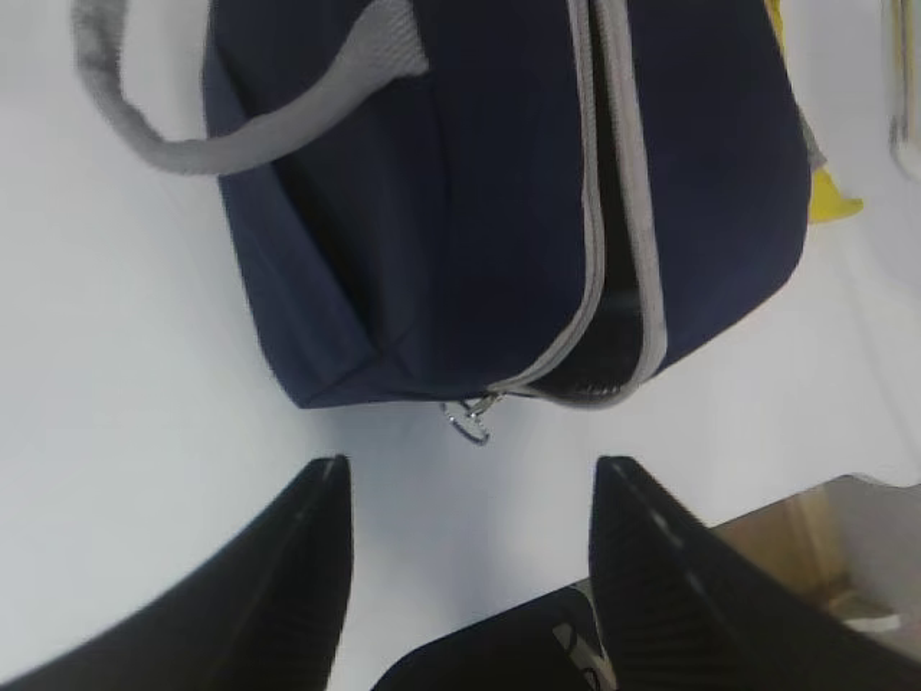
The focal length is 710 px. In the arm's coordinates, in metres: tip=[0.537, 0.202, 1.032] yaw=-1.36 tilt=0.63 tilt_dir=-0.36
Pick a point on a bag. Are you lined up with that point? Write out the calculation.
Bag: pixel (490, 189)
Where the gripper would land if it went straight down: (271, 450)
Error right in the picture ≈ 0.023 m
Error up in the picture ≈ 0.075 m
Picture right, in the arm's axes = (cos(yaw), sin(yaw)) = (cos(-1.36), sin(-1.36)) = (0.209, -0.978)
Picture up, in the arm's axes = (-sin(yaw), cos(yaw)) = (0.978, 0.209)
Move = error right * picture right + error up * picture up = 0.023 * (0.209, -0.978) + 0.075 * (0.978, 0.209) = (0.078, -0.007) m
New position = tip + move = (0.537, 0.202) + (0.078, -0.007) = (0.615, 0.195) m
Distance to move = sqrt(0.078^2 + (-0.007)^2) = 0.078 m
Lined up (within 0.02 m)? 0.078 >= 0.02, so no
